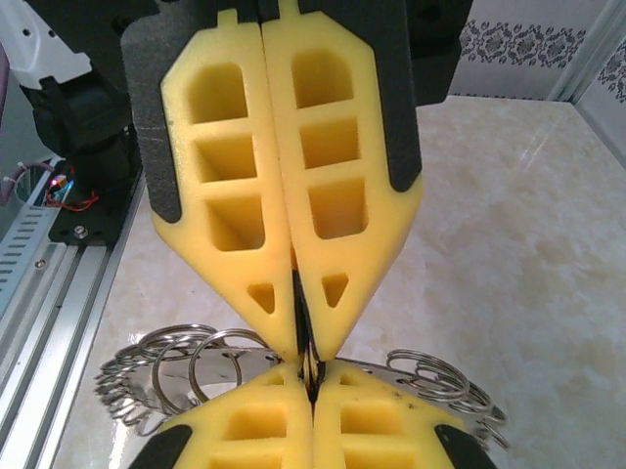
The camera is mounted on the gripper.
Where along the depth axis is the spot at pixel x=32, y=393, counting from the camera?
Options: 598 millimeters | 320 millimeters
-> 320 millimeters
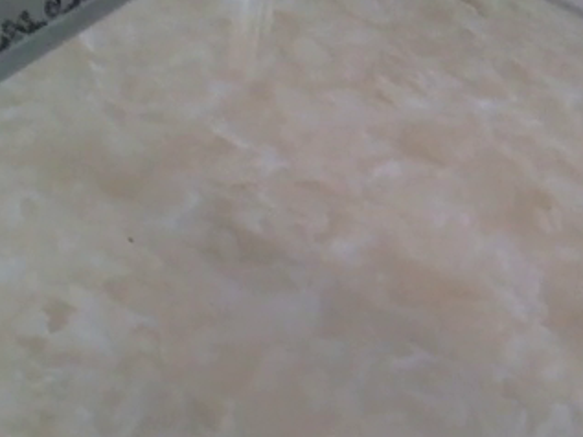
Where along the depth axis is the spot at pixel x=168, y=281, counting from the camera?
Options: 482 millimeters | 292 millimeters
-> 292 millimeters
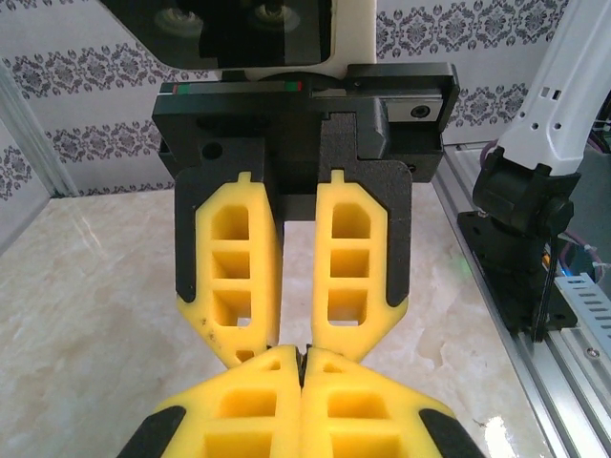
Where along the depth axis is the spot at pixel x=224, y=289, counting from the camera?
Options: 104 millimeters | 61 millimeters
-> 104 millimeters
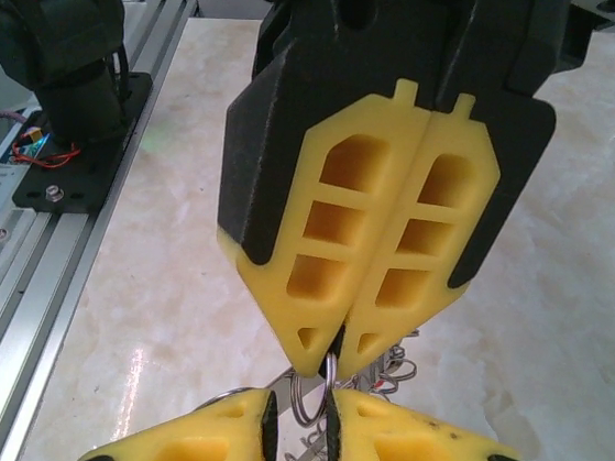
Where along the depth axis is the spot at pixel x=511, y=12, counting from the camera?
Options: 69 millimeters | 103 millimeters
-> 69 millimeters
